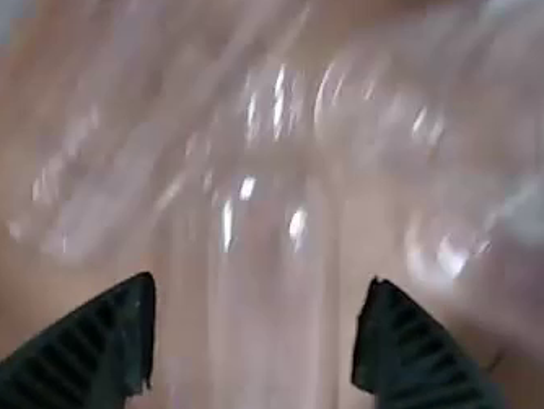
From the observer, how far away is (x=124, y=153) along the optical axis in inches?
8.01

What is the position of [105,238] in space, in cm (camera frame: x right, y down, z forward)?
(-4.7, 1.0, 20.6)

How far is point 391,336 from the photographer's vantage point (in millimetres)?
119

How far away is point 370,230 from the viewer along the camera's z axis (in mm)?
217

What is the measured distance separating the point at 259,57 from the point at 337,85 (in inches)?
0.94

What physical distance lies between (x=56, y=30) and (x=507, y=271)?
0.475 ft

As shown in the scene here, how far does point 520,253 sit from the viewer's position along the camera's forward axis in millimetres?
222

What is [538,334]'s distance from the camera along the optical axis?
22.5 cm

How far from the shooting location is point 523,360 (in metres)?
0.224

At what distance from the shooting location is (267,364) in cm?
21.7

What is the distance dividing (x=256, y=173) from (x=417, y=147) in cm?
4.7

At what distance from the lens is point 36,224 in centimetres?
20.2

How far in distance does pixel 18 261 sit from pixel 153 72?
0.214ft

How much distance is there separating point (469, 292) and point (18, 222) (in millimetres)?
133

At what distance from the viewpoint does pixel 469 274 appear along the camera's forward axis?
0.727 feet

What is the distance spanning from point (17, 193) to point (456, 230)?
0.415 ft

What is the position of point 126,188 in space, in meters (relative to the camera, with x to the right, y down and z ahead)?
(-0.041, -0.005, 0.205)

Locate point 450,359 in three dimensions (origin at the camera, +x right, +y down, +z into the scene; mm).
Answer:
(27, 23, 113)
